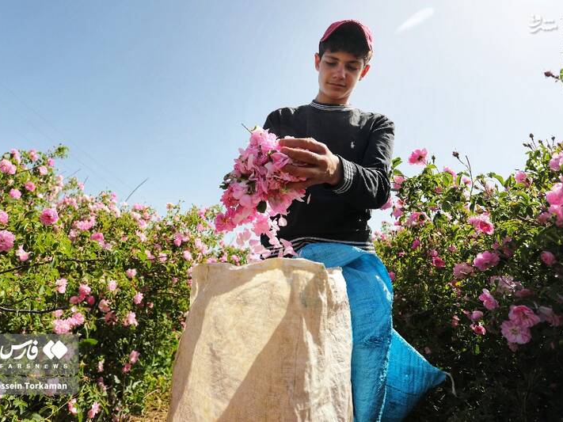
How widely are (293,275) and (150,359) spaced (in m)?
2.91

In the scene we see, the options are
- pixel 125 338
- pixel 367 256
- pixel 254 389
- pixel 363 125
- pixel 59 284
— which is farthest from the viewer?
pixel 125 338

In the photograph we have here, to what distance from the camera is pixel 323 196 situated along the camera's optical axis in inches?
57.7

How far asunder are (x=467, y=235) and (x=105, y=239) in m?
3.11

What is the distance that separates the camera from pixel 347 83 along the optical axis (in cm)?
165

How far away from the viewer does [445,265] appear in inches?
109

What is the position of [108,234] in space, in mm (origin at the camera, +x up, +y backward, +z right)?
(-242, -3661, -1764)

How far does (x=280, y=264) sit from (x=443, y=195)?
67.8 inches

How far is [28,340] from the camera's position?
7.07 ft

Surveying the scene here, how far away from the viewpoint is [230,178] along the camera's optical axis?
3.74ft

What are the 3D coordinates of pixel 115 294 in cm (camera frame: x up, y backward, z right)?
(-67, -289, -134)

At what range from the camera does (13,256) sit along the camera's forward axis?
7.19 feet

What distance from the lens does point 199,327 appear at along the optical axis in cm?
108

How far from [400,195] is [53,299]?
2601mm

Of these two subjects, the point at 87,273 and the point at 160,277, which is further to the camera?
the point at 160,277

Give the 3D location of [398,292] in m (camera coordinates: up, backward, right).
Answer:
(-0.63, -2.87, 0.91)

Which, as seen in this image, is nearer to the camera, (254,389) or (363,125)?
(254,389)

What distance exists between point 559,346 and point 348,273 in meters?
1.03

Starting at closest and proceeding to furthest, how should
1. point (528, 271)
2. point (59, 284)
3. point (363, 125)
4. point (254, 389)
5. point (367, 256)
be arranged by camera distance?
point (254, 389) → point (367, 256) → point (363, 125) → point (528, 271) → point (59, 284)

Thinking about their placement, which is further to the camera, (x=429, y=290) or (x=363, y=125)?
(x=429, y=290)

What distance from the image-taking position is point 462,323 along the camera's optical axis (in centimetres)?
244

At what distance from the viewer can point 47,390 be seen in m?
2.22

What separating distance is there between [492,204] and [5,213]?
9.42 feet
